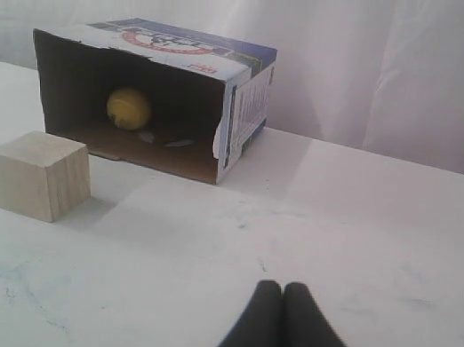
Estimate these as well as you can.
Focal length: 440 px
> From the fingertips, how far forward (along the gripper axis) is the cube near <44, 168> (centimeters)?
28.3 centimeters
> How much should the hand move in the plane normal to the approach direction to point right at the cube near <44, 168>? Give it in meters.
left by 0.211 meters / down by 0.045 meters
